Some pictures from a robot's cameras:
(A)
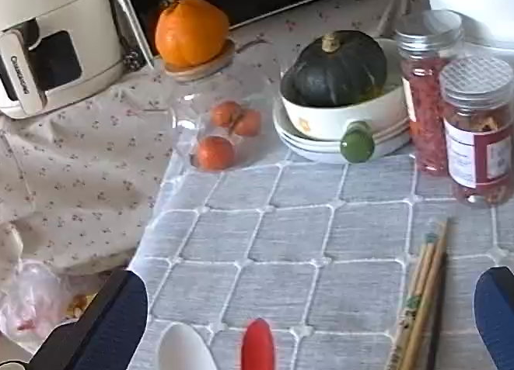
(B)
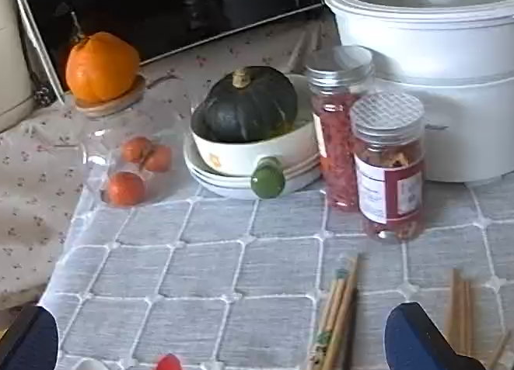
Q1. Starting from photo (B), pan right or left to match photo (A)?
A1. Left

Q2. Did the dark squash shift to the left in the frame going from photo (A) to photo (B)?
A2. Yes

